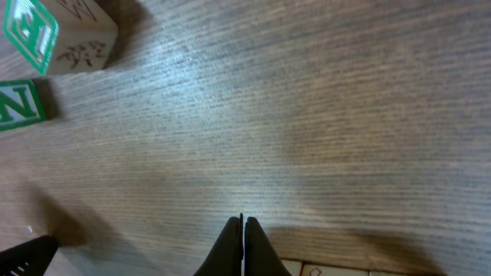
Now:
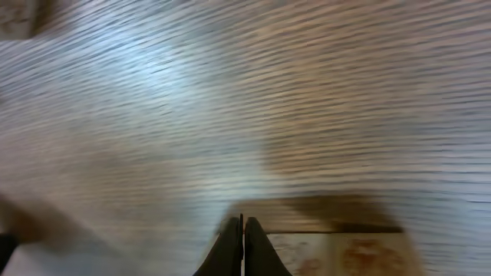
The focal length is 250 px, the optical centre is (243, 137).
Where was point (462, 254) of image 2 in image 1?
out of view
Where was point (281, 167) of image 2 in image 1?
[323, 203]
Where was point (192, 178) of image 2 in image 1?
[236, 204]
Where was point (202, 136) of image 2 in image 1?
[250, 167]
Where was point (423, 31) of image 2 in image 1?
[475, 93]
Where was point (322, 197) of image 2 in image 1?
[362, 236]
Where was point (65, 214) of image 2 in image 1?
[108, 224]
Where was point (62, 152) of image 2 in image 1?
[115, 169]
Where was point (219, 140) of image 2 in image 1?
[265, 173]
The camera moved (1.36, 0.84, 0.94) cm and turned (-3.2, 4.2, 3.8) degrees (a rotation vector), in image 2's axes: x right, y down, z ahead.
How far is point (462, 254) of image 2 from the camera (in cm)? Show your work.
Same point in image 1: out of view, so can't triangulate
Estimated depth ≈ 9.8 cm
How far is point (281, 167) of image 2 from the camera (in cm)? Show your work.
Same point in image 1: (323, 203)
Lens distortion: small
With the camera's turn undone = (323, 203) rotated by (3.2, -4.2, -3.8) degrees = (306, 182)
Disparity in x = 306 - 281 = 25 px
Pixels from centre = 306 - 243 = 63 px
Depth = (focal length × move right - pixels from centre × move ahead) / disparity = (250 × 1.36 - 63 × 0.94) / 25 = (340 - 59.22) / 25 = 280.78 / 25 = 11.2 cm
